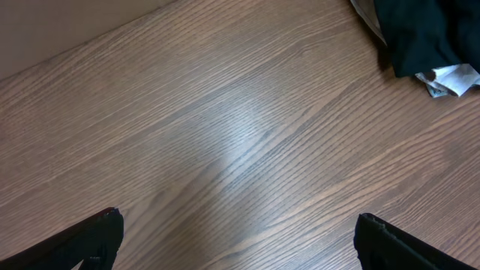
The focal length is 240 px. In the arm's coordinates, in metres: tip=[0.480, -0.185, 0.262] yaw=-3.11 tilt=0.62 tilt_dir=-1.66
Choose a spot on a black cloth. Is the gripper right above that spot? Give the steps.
Black cloth: pixel (430, 27)
Where the gripper would land: (225, 186)
Error right in the picture ≈ 0.273 m
Error up in the picture ≈ 0.215 m
Picture right, in the arm's axes = (cos(yaw), sin(yaw)) = (cos(-3.11), sin(-3.11)) = (-1.000, -0.032)
Picture up, in the arm's axes = (-sin(yaw), cos(yaw)) = (0.032, -1.000)
Move = error right · picture right + error up · picture up = 0.273 · (-1.000, -0.032) + 0.215 · (0.032, -1.000) = (-0.266, -0.224) m
Target = tip + move = (0.480, -0.185) + (-0.266, -0.224) = (0.214, -0.409) m
Distance to move = √((-0.266)² + (-0.224)²) = 0.348 m
Lined up (within 0.02 m)? 0.348 ≥ 0.02, so no
